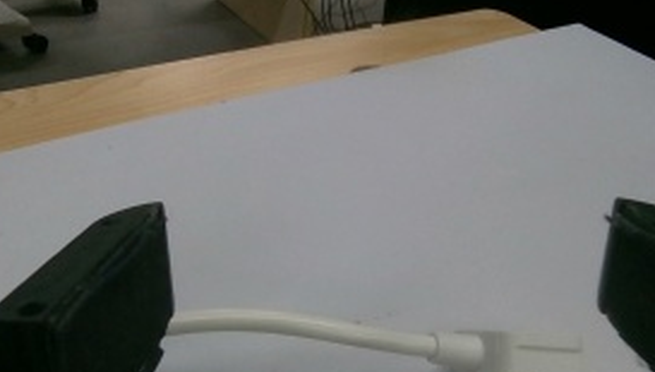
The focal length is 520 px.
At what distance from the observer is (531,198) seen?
0.292m

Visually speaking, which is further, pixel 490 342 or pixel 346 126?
pixel 346 126

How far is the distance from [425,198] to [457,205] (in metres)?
0.017

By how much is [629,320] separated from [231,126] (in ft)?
0.818

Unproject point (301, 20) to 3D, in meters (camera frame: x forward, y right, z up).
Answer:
(1.643, -0.083, 0.518)

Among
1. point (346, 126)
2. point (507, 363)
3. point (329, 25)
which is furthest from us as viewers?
point (329, 25)

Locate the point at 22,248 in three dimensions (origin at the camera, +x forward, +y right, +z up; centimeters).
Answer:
(21.6, -12.7, -2.6)

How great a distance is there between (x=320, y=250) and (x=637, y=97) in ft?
1.061

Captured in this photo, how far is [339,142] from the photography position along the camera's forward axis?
307mm

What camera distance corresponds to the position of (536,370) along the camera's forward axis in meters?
0.167

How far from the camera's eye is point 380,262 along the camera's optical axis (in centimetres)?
23.8

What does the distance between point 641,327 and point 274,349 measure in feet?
0.452

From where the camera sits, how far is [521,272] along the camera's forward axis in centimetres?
24.5

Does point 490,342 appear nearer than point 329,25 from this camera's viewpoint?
Yes

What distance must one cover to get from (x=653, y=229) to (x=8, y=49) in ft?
6.069

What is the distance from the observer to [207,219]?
244 millimetres

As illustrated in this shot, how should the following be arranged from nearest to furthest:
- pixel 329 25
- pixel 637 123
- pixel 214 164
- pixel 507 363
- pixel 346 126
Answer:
pixel 507 363 → pixel 214 164 → pixel 346 126 → pixel 637 123 → pixel 329 25

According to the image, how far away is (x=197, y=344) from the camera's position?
19.3 cm

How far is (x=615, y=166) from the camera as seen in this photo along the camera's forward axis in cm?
32.9

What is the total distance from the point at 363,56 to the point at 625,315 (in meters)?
0.383

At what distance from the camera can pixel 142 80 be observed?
0.372 metres

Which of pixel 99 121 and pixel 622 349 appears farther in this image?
pixel 99 121

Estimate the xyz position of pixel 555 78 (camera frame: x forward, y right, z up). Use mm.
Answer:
(420, 184, 87)
